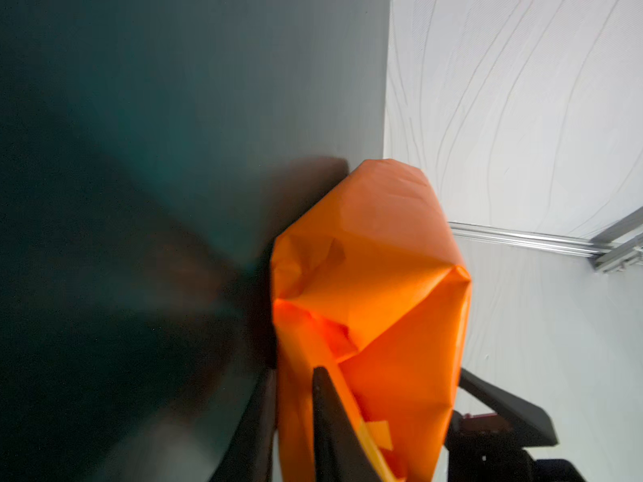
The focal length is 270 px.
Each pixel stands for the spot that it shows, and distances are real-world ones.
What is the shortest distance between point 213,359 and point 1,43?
85mm

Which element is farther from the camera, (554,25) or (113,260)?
(554,25)

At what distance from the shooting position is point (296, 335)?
9.4 centimetres

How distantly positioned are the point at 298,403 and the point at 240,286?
0.139 feet

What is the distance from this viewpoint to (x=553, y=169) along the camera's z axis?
61.7 cm

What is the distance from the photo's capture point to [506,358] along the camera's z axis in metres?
0.71

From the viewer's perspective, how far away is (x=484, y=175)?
26.27 inches

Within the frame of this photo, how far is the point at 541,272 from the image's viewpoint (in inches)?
31.23

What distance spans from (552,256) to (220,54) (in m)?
0.99

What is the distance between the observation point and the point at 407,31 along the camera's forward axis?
45.5 centimetres

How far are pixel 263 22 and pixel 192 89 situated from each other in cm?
4.2

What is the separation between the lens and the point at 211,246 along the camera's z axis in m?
0.08

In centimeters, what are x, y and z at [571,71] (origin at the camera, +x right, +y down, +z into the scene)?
(39.5, -25.4, 46.5)

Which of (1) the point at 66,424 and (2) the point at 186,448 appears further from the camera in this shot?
(2) the point at 186,448

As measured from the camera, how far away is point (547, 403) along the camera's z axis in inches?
26.15

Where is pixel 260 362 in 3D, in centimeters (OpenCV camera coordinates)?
(-3.0, 5.4, 12.7)

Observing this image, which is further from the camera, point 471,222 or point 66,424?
point 471,222
